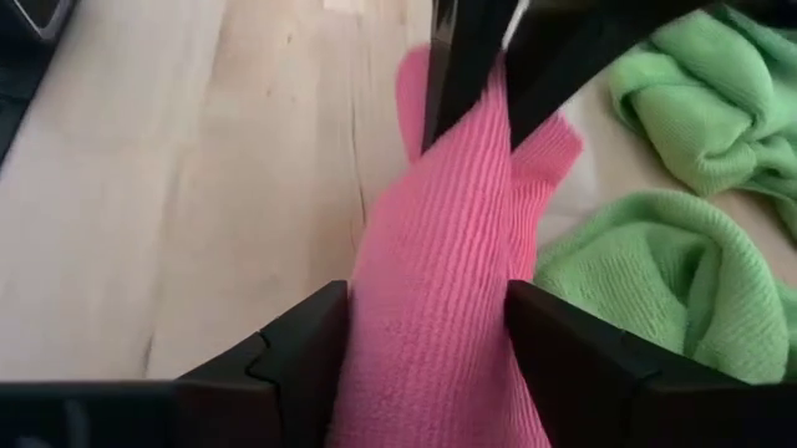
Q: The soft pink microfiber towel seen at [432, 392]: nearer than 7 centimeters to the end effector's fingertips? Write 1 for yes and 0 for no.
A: 1
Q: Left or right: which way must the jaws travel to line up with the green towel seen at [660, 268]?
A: right
